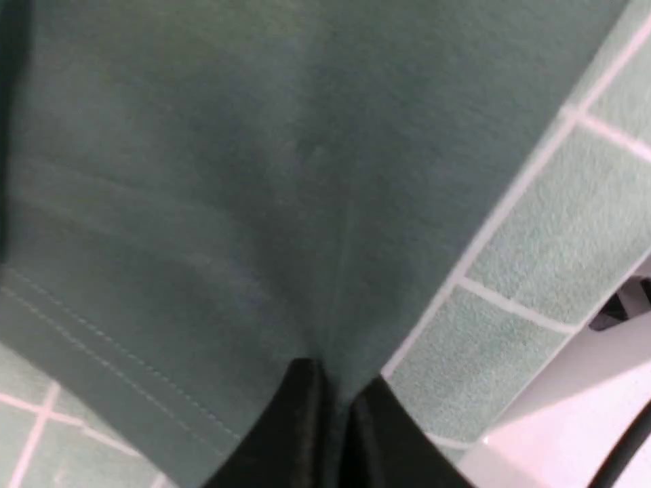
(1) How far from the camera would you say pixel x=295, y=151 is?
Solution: 13.1 centimetres
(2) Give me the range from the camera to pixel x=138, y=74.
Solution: 12.9 centimetres
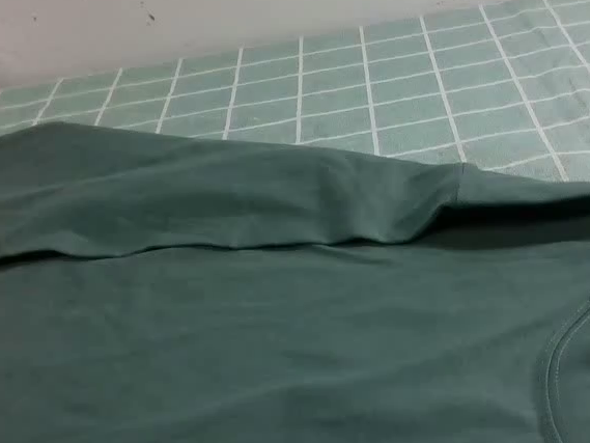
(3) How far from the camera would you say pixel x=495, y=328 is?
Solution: 38.2 centimetres
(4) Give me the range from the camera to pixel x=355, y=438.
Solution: 34.6 centimetres
